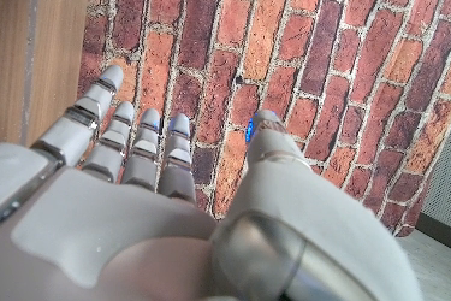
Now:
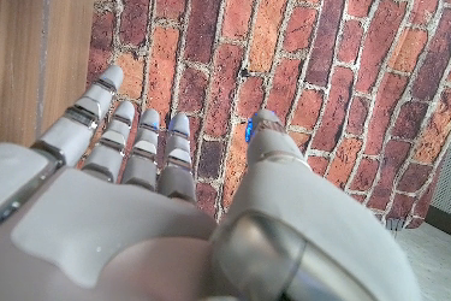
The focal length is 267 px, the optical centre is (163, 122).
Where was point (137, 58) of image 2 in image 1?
[130, 63]
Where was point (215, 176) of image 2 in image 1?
[207, 182]
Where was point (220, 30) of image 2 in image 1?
[215, 36]
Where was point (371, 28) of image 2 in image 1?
[367, 37]
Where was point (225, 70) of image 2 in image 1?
[219, 77]
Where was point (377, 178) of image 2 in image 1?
[368, 188]
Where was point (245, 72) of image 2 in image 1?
[240, 80]
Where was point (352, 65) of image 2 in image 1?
[348, 75]
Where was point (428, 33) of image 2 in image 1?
[424, 44]
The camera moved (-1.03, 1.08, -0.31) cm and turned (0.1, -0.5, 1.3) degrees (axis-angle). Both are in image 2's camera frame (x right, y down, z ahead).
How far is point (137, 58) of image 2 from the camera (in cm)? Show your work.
In image 1: (130, 63)
Lens distortion: small, but non-square pixels can throw off triangulation
Estimated depth ≈ 54.9 cm
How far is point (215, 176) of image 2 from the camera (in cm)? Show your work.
In image 1: (207, 182)
Lens distortion: small, but non-square pixels can throw off triangulation
Estimated depth ≈ 63.1 cm
